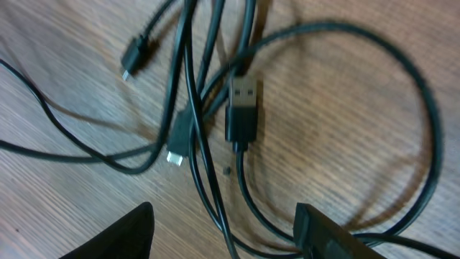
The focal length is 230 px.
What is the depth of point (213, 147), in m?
0.125
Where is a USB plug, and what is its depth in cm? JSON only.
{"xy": [241, 112], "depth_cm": 10.5}
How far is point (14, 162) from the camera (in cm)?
19.9
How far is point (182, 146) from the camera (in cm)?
12.0
